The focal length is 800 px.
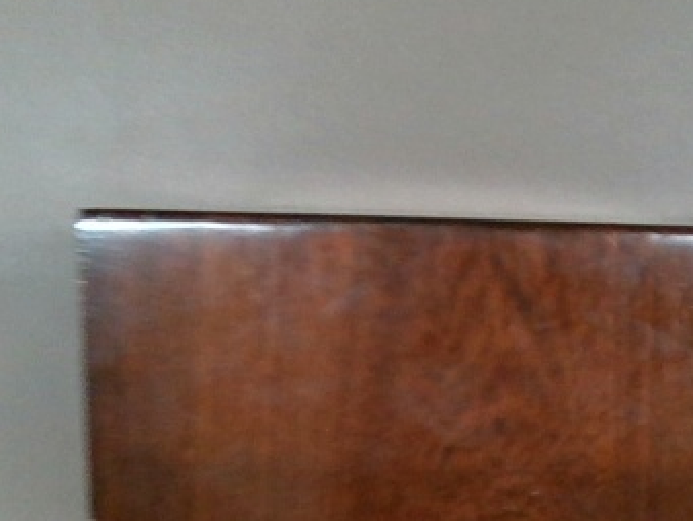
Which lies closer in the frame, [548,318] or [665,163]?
[548,318]

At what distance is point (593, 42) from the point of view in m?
0.46

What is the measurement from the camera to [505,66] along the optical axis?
469 millimetres

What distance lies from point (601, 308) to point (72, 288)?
1.174 ft

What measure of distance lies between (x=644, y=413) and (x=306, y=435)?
11.9 centimetres

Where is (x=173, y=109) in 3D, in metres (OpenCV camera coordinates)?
(-0.101, -0.088, 0.498)

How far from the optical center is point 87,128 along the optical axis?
19.91 inches

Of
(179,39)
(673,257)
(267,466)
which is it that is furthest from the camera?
(179,39)

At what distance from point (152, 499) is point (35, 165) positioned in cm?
28.9

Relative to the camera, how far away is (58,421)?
20.52 inches

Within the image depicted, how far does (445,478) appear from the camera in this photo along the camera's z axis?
27.4 cm

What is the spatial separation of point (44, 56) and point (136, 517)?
320mm

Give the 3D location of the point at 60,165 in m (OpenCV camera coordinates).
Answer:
(-0.171, -0.056, 0.509)

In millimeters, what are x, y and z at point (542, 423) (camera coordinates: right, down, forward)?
(68, 57, 268)

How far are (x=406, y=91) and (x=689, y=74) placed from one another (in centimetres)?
16.5

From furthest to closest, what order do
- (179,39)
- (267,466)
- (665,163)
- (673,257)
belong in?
(179,39), (665,163), (267,466), (673,257)

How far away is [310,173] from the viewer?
488 millimetres

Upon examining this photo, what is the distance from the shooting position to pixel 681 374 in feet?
0.85

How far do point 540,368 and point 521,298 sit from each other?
0.03 meters

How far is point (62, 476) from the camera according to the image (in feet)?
1.72

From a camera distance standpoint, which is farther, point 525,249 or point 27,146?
point 27,146

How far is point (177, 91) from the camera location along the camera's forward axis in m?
0.50

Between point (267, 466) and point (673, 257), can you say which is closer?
point (673, 257)
